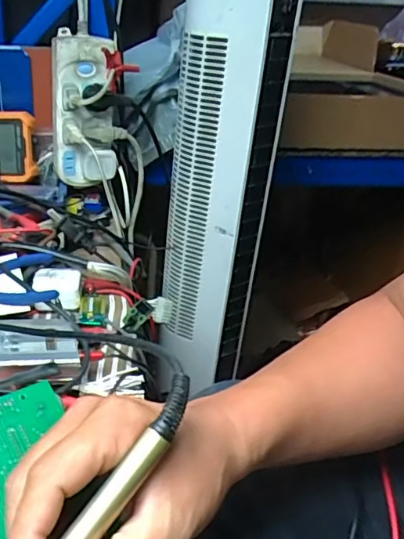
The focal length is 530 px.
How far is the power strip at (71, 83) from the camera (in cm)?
66.4
